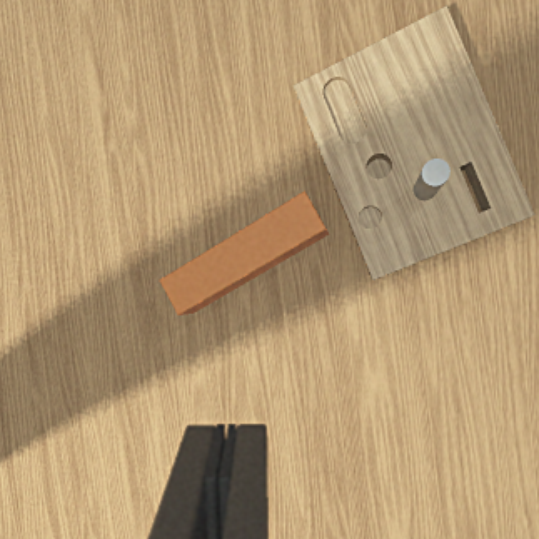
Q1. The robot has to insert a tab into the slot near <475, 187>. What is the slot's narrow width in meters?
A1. around 0.008 m

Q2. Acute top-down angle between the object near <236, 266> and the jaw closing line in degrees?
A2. around 29 deg

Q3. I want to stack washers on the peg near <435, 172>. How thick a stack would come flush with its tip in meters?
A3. around 0.044 m

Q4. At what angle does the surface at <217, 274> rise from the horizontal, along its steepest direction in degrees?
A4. around 0 deg

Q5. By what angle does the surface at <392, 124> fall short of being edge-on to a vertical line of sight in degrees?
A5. around 90 deg

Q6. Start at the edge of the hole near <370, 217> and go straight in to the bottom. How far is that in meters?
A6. around 0.005 m

